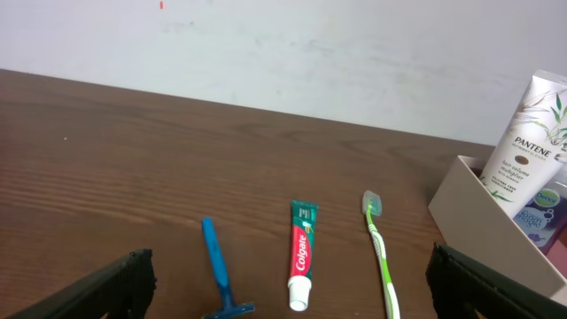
Coming at the toothbrush handle at (388, 289) from the side opposite the gripper: is that from the right or left in the image? Answer in JSON.
=> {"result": "right"}
Which is nearer to bumping into the top border of the picture: the red-and-teal toothpaste tube at (304, 209) or the toothbrush handle at (388, 289)? Answer in JSON.
=> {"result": "the red-and-teal toothpaste tube"}
